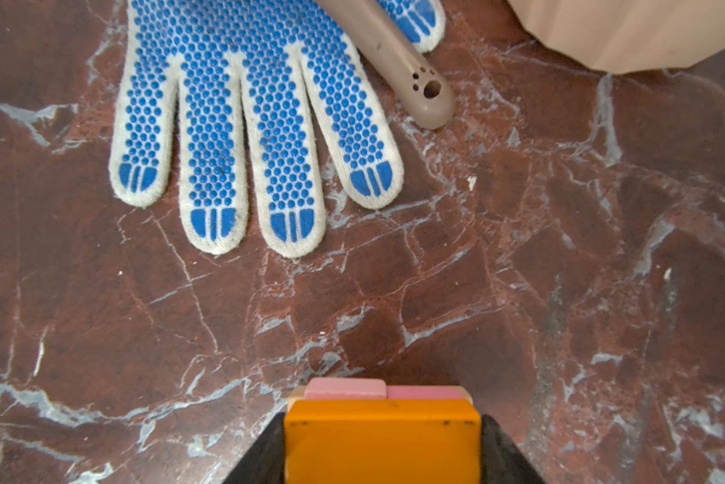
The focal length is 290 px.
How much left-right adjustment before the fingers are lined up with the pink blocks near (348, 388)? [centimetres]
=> 1.0 cm left
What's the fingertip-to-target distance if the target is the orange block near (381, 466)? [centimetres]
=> about 1.1 cm
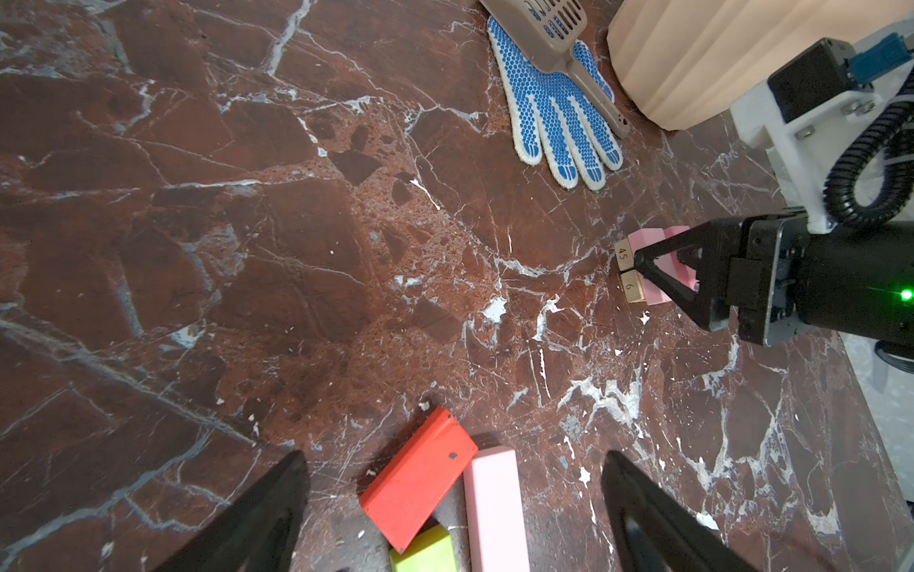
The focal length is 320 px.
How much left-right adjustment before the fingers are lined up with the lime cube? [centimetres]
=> 1.4 cm left
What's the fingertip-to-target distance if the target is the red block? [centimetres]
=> about 8.5 cm
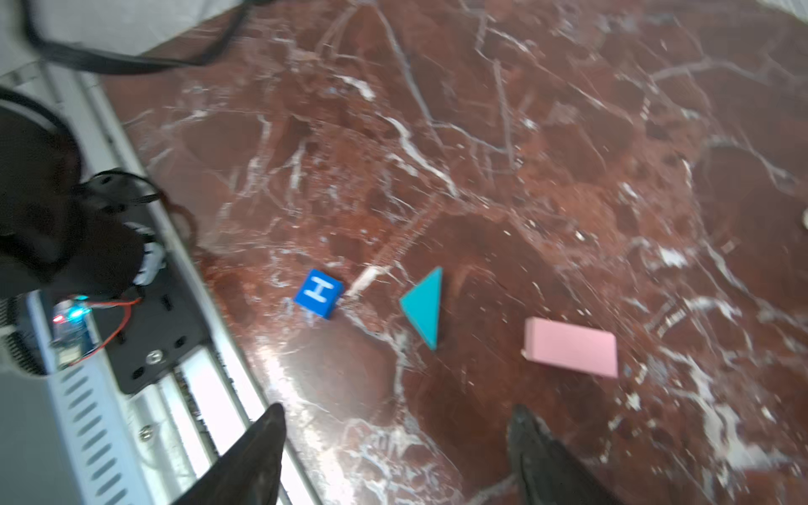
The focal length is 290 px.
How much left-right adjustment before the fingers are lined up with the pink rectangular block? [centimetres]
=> 13.6 cm right
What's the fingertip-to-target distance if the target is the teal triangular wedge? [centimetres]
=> about 12.1 cm
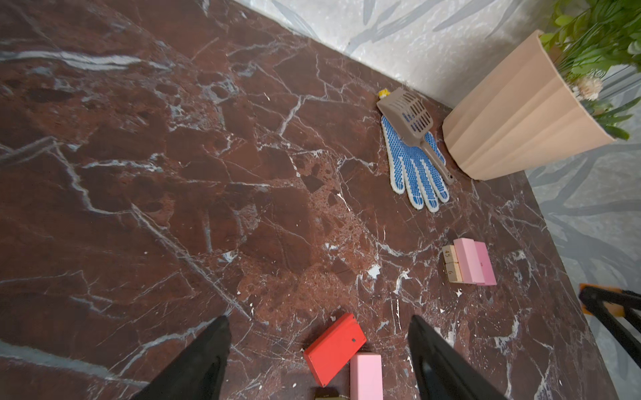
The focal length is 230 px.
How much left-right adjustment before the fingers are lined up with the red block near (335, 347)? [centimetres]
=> 1.7 cm right
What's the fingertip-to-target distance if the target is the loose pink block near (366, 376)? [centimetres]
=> about 17.2 cm
